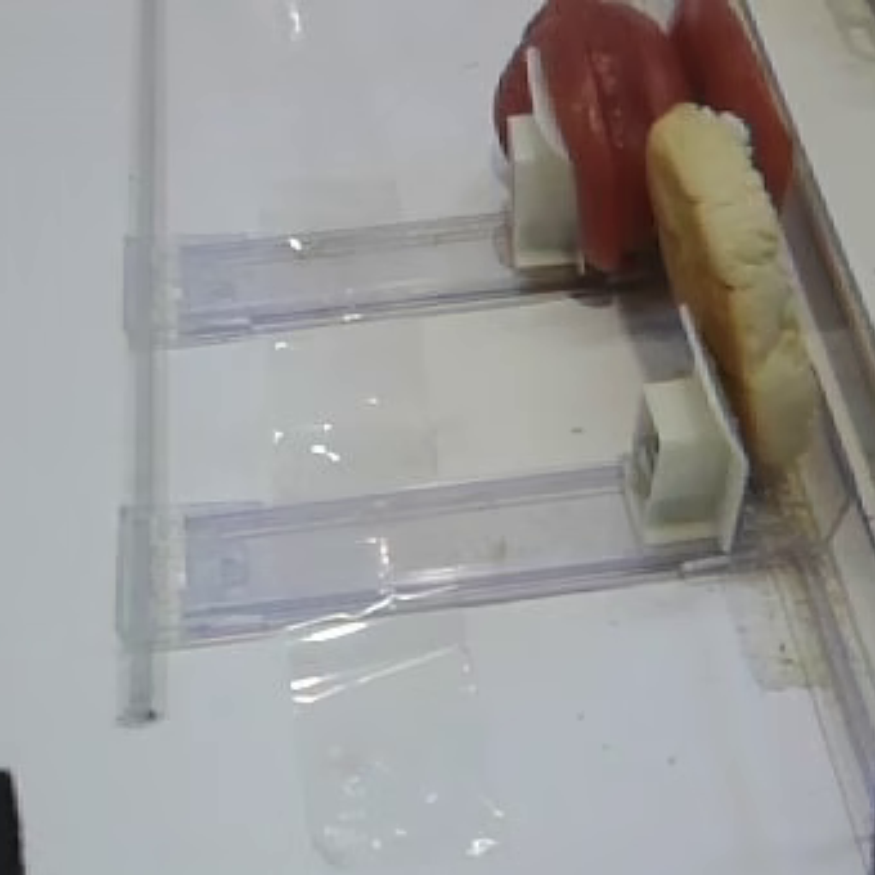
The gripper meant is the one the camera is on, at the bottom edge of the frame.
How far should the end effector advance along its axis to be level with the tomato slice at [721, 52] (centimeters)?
About 25.5 centimeters, forward only.
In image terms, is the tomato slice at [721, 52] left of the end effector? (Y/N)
N
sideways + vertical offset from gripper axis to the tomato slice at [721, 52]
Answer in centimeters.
Move 7.5 centimeters right and 7.2 centimeters up.
